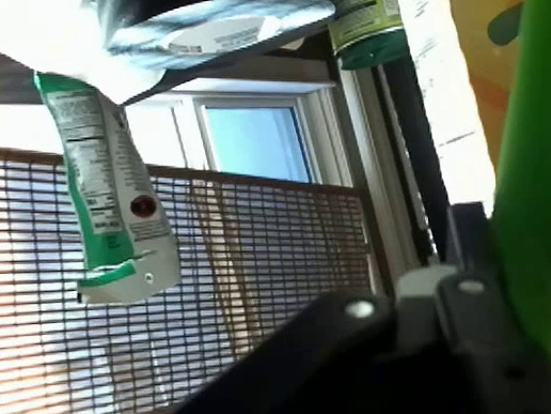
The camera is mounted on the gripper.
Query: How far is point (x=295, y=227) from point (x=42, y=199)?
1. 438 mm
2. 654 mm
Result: 2
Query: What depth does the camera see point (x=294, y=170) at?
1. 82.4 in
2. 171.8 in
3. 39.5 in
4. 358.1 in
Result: 1
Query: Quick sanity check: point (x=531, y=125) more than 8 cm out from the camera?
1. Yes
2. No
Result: 1
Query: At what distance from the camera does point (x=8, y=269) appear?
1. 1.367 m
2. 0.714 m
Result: 1
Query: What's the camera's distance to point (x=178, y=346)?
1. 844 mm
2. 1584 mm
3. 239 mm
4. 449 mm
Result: 2
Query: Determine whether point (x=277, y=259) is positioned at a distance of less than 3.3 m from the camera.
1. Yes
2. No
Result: 1
